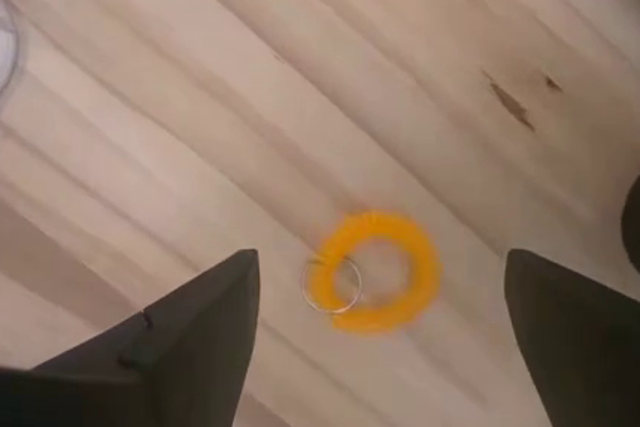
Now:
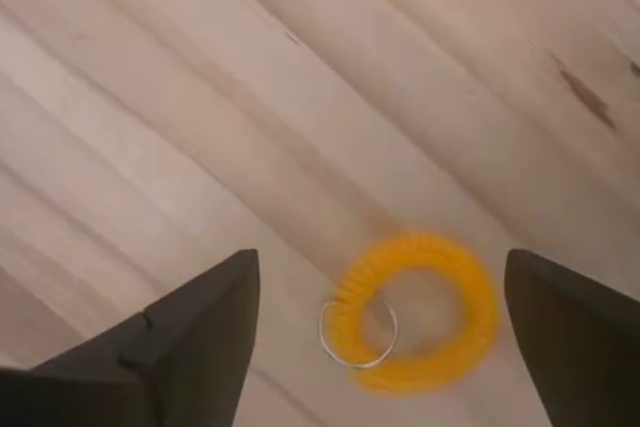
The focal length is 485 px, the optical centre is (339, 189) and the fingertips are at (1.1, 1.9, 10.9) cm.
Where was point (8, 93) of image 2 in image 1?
[53, 103]
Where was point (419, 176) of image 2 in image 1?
[379, 167]
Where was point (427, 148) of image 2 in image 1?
[385, 144]
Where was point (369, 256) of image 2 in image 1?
[339, 228]
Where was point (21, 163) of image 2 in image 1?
[66, 159]
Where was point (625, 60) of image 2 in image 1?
[542, 76]
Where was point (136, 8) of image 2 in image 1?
[150, 33]
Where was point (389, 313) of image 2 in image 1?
[355, 271]
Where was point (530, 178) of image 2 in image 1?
[465, 168]
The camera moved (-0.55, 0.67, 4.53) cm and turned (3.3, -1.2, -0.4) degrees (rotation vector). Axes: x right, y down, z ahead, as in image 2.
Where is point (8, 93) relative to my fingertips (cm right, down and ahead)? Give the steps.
Same point in image 1: (53, 103)
Lens distortion: small
Without the rotation = (53, 103) rotated by (-3.3, 1.2, 0.4) degrees = (69, 130)
Parallax in x = 69 - 8 = 61 px
Pixels from centre = 69 - 339 = -270 px
Depth = (focal length * move right - pixels from centre * move ahead) / parallax = (485 * (-0.55) - (-270) * 4.53) / 61 = (-266.75 - (-1223.1)) / 61 = 956.35 / 61 = 15.7 cm
Right of the camera ~ -10.9 cm
Down from the camera ~ -3.1 cm
From the fingertips = (right, down, depth) - fingertips = (-10.9, -3.1, 15.7) - (1.1, 1.9, 10.9) = (-12.0, -5.0, 4.8) cm
If I closed now, would that point be between the fingertips? no
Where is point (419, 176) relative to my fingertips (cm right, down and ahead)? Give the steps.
Same point in image 1: (379, 167)
Lens distortion: small
Without the rotation = (379, 167) rotated by (-3.3, 1.2, 0.4) degrees = (389, 195)
Parallax in x = 389 - 419 = -30 px
Pixels from centre = 389 - 339 = 50 px
Depth = (focal length * move right - pixels from centre * move ahead) / parallax = (485 * (-0.55) - 50 * 4.53) / (-30) = (-266.75 - 226.5) / (-30) = -493.25 / (-30) = 16.4 cm
Right of the camera = (x - centre x) * depth / focal length = (419 - 339) * 16.4 / 485 = 2.7 cm
Down from the camera = (y - centre y) * depth / focal length = (176 - 189) * 16.4 / 485 = -0.4 cm
From the fingertips = (right, down, depth) - fingertips = (2.7, -0.4, 16.4) - (1.1, 1.9, 10.9) = (1.6, -2.3, 5.5) cm
If I closed now, would that point be between the fingertips? no
